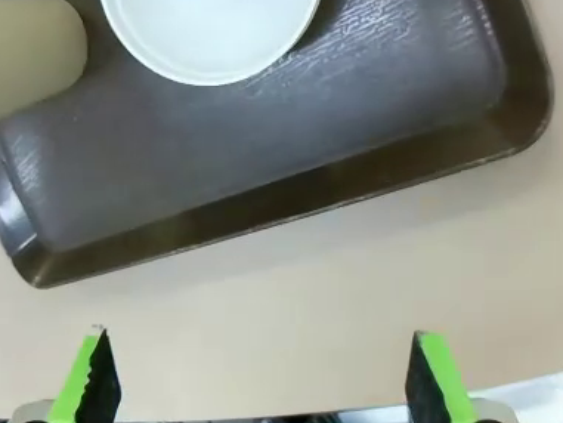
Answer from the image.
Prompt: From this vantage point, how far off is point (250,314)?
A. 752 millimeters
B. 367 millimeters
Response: B. 367 millimeters

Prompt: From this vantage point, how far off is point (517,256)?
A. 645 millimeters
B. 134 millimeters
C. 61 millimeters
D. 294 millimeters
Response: D. 294 millimeters

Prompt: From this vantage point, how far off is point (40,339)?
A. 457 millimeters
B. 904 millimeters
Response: A. 457 millimeters

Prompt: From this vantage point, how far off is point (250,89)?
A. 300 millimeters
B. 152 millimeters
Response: A. 300 millimeters

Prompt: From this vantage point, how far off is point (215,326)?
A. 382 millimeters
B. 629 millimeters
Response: A. 382 millimeters

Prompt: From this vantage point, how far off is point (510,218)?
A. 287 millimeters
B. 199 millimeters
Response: A. 287 millimeters

